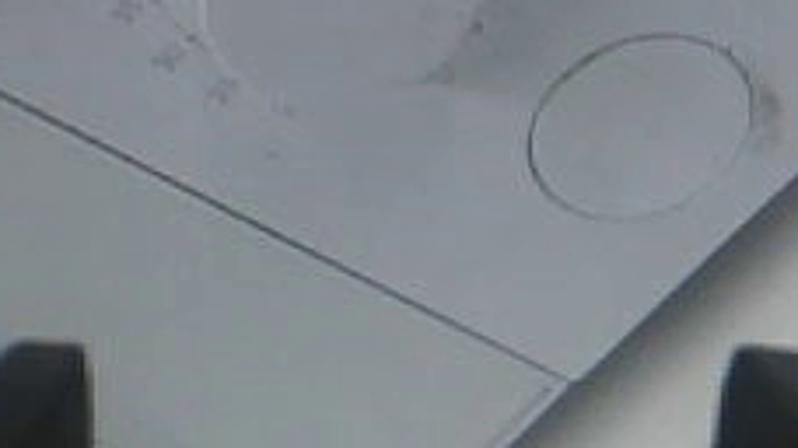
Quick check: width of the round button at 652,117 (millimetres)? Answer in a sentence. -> The span of the round button at 652,117 from edge to edge is 34 millimetres.
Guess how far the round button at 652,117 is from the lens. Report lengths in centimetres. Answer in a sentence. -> From where the picture was taken, the round button at 652,117 is about 25.9 centimetres away.
